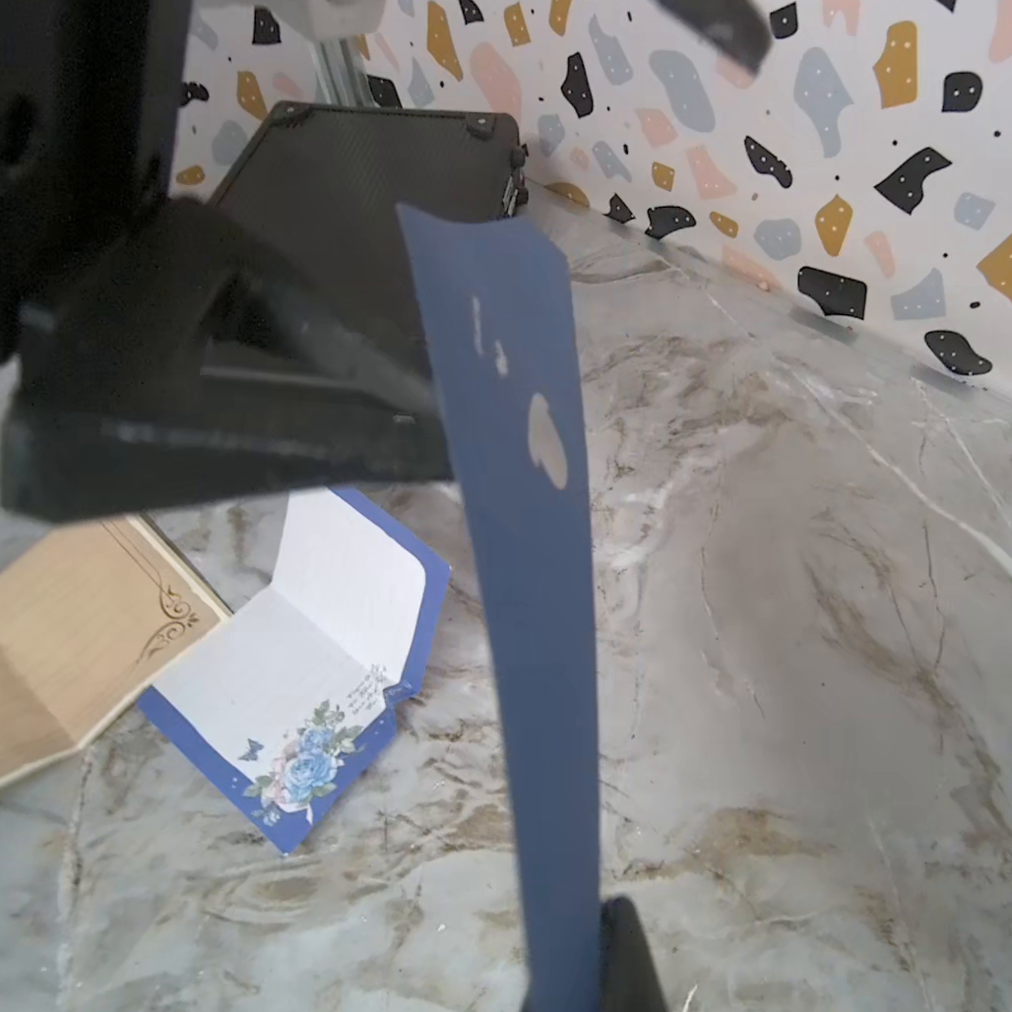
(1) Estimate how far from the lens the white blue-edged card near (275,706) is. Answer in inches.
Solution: It's about 13.4 inches away.
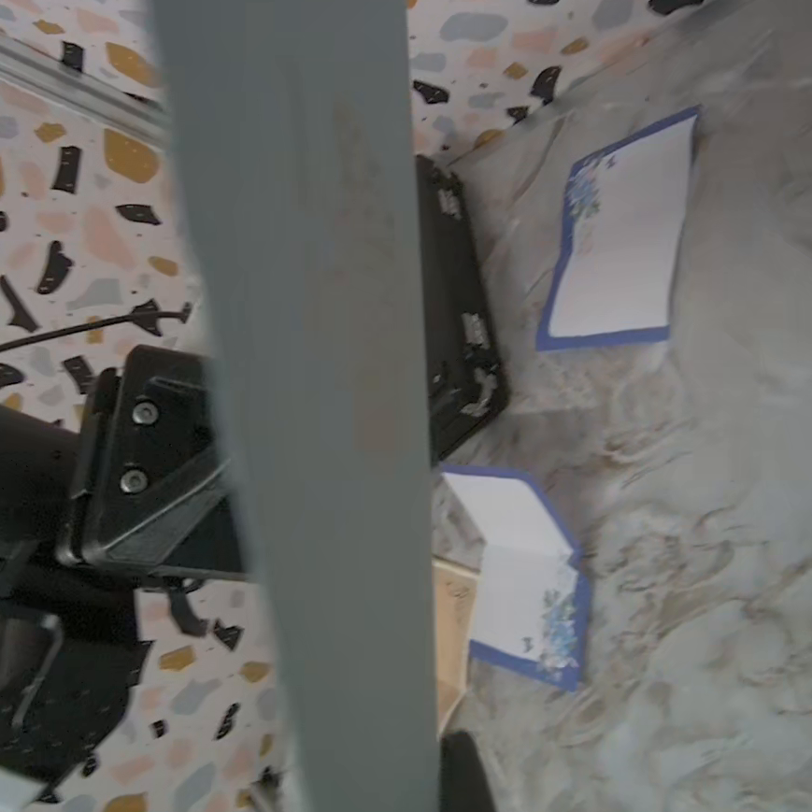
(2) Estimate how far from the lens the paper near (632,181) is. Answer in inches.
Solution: It's about 19.5 inches away.
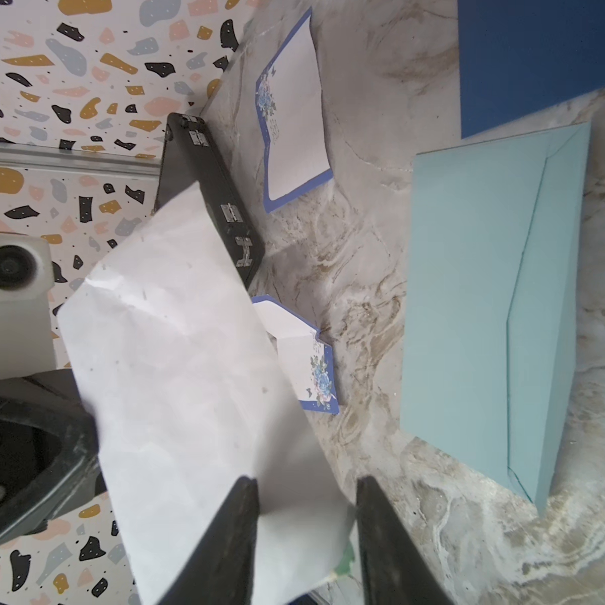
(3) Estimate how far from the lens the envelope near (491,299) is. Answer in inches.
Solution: It's about 9.3 inches away.
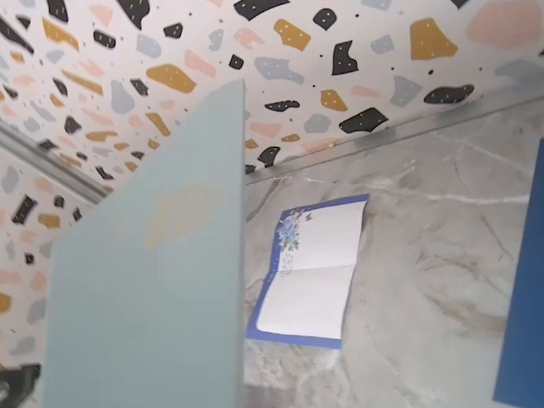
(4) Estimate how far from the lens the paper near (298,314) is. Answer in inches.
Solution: It's about 18.8 inches away.
